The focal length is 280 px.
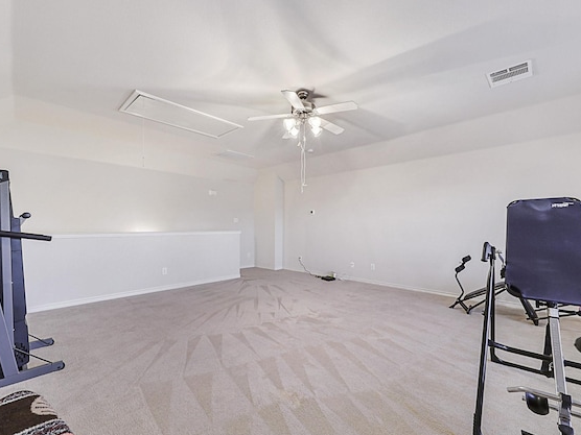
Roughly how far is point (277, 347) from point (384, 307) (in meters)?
2.05

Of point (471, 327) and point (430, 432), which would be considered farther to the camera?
point (471, 327)

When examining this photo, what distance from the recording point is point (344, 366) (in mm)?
2304

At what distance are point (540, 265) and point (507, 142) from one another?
354 cm

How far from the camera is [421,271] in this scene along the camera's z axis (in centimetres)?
508

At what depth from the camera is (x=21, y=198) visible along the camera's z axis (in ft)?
15.1

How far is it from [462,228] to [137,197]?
6249 millimetres

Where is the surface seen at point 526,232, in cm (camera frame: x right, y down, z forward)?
(147, 9, 164)

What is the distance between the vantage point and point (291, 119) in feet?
11.3

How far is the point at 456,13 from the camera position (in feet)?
6.75

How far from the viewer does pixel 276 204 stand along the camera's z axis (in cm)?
766

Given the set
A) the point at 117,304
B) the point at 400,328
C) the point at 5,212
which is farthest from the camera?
the point at 117,304

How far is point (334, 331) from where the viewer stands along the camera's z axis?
311 cm

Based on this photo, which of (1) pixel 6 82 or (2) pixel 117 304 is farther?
(2) pixel 117 304

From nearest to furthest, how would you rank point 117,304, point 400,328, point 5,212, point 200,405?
point 200,405
point 5,212
point 400,328
point 117,304

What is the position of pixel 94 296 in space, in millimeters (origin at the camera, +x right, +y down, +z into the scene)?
(-3075, 1264, 4484)

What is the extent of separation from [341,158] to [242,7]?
418 cm

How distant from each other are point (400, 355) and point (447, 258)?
9.64ft

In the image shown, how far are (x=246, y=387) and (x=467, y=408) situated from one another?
153 centimetres

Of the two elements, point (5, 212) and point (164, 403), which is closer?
point (164, 403)

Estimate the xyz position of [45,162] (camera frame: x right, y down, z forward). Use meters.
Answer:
(-3.99, -0.90, 4.76)

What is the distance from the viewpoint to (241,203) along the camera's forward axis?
788 centimetres

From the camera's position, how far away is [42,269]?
13.4 feet
